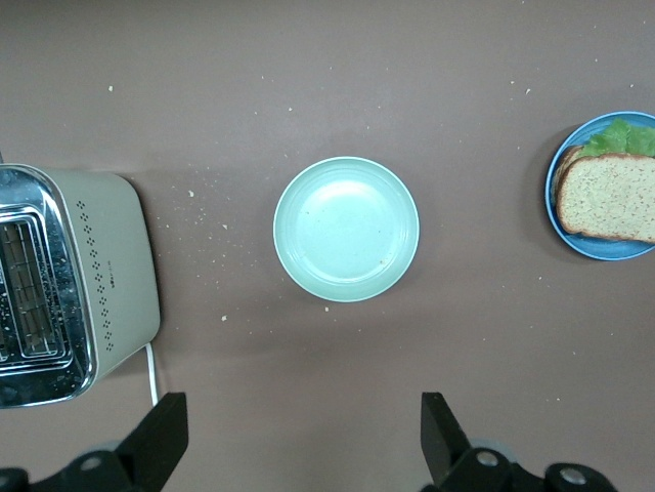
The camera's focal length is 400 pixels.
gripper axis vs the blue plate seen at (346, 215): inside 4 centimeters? nope
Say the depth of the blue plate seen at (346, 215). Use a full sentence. The blue plate seen at (346, 215) has a depth from the camera of 55.0 centimeters.
